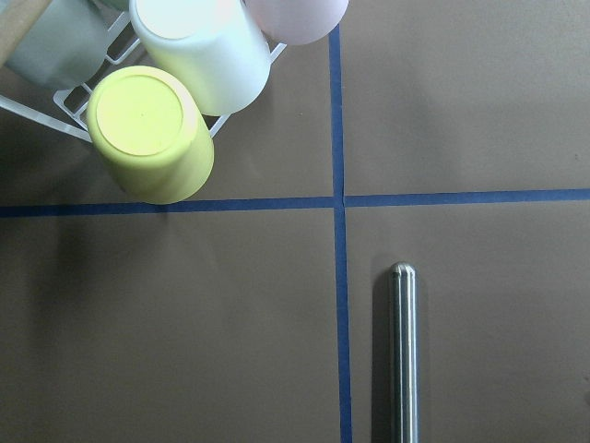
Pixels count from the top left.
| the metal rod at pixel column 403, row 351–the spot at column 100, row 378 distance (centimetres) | 27 |
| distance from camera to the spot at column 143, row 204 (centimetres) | 38 |
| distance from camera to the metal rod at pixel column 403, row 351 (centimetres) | 36 |
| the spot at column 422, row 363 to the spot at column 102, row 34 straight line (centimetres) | 36 |
